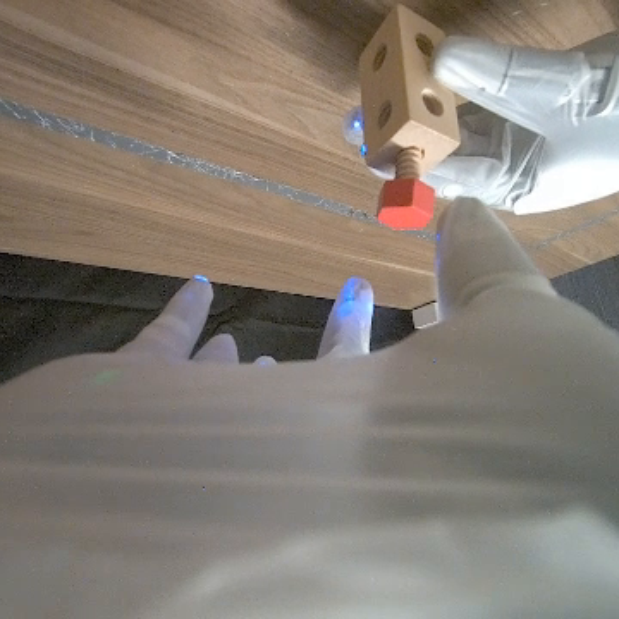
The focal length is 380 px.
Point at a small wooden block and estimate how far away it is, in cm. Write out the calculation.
Location: (410, 105)
Edge pixels: (362, 92), (443, 87)
Apparent size = √((443 - 362)² + (92 - 87)²) = 81 px
True size ≈ 3.6 cm
Depth = focal length × true size / apparent size = 380 × 3.6 / 81 = 16.9 cm
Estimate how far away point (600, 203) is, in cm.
53.5
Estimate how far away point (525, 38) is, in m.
0.29
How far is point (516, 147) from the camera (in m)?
0.21
